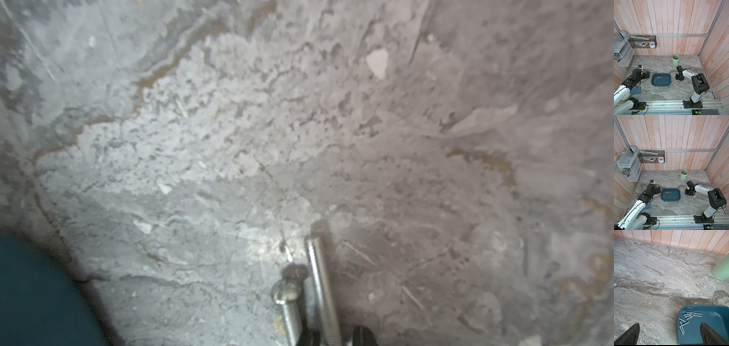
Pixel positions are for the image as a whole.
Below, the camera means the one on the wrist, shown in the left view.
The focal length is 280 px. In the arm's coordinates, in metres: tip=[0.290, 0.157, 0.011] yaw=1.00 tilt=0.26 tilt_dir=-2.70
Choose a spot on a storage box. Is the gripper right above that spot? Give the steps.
Storage box: pixel (18, 327)
Spot straight below the gripper: (340, 344)
Error right in the picture ≈ -0.106 m
Error up in the picture ≈ 0.004 m
Picture right, in the arm's axes = (cos(yaw), sin(yaw)) = (cos(1.00), sin(1.00)) = (0.540, 0.841)
Picture up, in the arm's axes = (-sin(yaw), cos(yaw)) = (-0.841, 0.540)
Move = error right · picture right + error up · picture up = -0.106 · (0.540, 0.841) + 0.004 · (-0.841, 0.540) = (-0.061, -0.087) m
New position = tip + move = (0.290, 0.157) + (-0.061, -0.087) = (0.229, 0.070) m
Distance to move = √((-0.061)² + (-0.087)²) = 0.106 m
Lined up (within 0.02 m)? 0.106 ≥ 0.02, so no
